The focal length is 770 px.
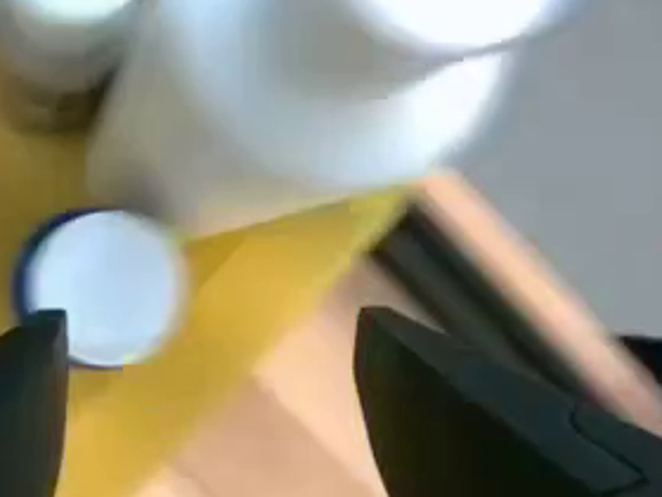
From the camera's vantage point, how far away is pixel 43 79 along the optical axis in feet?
0.509

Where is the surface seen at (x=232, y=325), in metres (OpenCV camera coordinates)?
(-0.025, 0.019, 0.190)

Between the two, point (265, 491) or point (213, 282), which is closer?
point (213, 282)

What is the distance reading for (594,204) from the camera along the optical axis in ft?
4.378

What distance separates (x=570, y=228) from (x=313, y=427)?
1.133m

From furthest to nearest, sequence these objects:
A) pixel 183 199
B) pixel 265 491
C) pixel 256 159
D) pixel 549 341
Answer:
pixel 549 341, pixel 265 491, pixel 183 199, pixel 256 159

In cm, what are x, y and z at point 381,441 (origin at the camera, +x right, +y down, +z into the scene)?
(0.6, 2.4, 10.2)

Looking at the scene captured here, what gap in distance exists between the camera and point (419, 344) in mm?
95

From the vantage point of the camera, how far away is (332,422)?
250mm

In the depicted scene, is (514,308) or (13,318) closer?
(13,318)

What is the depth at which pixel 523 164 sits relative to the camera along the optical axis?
50.78 inches

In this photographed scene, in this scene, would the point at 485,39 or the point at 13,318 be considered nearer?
the point at 485,39

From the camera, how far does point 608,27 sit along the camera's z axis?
1.367 m

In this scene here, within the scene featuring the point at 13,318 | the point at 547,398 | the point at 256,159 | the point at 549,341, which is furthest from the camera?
the point at 549,341

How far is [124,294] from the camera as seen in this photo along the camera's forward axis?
130mm

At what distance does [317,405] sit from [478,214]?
0.080 meters

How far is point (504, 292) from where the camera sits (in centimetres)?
25.8

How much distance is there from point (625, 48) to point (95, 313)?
1.389 m

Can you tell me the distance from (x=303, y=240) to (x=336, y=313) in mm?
61

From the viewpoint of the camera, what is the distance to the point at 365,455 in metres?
0.254

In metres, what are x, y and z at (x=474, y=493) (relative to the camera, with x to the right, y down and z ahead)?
(0.013, 0.024, 0.081)

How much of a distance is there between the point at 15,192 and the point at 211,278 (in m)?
0.063

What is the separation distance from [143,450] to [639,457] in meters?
0.121
